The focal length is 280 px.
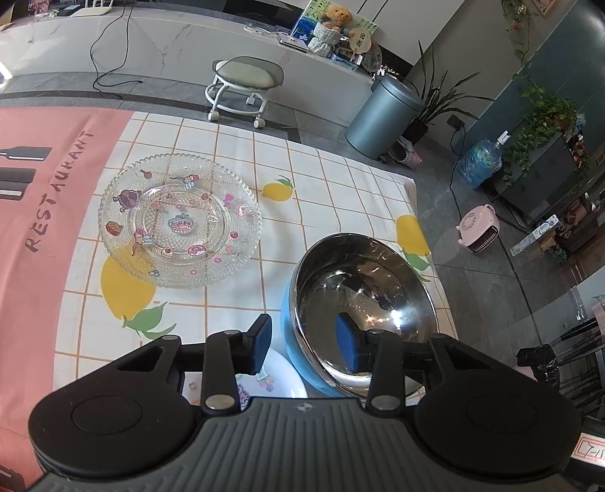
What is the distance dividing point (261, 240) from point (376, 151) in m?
1.250

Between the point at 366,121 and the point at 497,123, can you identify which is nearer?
the point at 366,121

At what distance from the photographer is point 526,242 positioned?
2.183 m

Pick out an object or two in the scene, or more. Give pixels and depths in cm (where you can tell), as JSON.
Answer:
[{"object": "metal bin", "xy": [382, 117], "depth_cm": 119.5}, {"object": "pink heater", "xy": [478, 231], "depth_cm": 124.6}, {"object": "patterned glass plate", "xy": [179, 221]}, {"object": "stool", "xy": [246, 76], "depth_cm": 92.8}]

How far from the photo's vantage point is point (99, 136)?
9.49 inches

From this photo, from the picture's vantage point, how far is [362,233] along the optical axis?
33.6 centimetres

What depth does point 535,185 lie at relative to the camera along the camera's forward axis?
1.957 meters

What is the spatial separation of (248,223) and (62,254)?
17.3cm

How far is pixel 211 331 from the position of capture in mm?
200

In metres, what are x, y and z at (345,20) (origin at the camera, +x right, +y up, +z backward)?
(0.209, 1.161, -1.046)

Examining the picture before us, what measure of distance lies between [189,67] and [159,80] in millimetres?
157

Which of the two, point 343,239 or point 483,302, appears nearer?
point 343,239

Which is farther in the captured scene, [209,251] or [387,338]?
[209,251]

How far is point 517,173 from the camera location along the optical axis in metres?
1.839

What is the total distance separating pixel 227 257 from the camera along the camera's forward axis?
0.236 meters

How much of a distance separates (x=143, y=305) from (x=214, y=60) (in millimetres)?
1255

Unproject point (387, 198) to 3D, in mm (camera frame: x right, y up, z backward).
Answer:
(127, 82, -411)

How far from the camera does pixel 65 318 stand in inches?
5.81
